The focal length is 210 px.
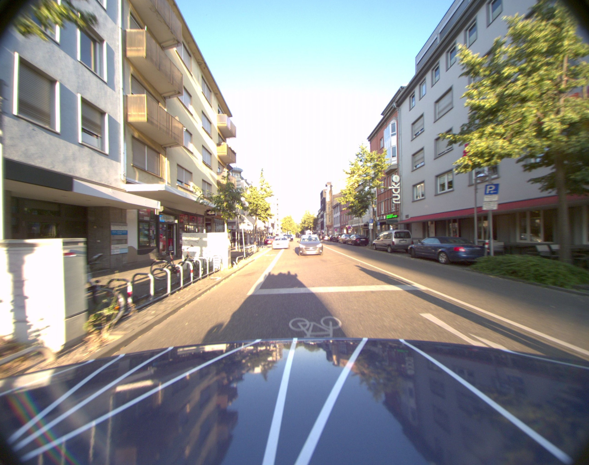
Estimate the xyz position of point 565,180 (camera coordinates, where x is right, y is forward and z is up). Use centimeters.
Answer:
(873, 670, 176)

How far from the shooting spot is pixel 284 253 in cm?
1767

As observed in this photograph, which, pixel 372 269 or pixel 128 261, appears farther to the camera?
pixel 128 261

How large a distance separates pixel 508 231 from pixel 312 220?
219 feet

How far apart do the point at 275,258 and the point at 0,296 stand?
11953 millimetres

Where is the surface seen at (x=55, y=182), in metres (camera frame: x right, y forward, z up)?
(-6.25, 5.37, 1.36)

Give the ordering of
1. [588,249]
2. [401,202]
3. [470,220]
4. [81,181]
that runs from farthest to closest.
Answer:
[401,202] → [470,220] → [588,249] → [81,181]

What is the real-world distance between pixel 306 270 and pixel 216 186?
1619 cm

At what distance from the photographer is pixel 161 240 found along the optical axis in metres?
12.5

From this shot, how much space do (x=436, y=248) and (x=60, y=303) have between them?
13002mm

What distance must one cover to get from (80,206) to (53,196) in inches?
89.8

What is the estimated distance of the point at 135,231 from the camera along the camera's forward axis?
10332mm

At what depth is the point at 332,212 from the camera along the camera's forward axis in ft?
212

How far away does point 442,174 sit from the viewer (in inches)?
653

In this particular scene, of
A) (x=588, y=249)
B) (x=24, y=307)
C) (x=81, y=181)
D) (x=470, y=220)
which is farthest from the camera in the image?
(x=470, y=220)

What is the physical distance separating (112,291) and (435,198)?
20794 mm

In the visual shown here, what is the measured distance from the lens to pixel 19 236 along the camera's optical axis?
6.62 metres

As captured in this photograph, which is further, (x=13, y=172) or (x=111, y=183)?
(x=111, y=183)

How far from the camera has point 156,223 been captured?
1194 cm

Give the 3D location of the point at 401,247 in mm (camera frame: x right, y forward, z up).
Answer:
(7868, 15415, -960)

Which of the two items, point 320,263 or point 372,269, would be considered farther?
point 320,263

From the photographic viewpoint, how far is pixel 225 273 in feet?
29.0

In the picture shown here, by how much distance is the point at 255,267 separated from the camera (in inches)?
424
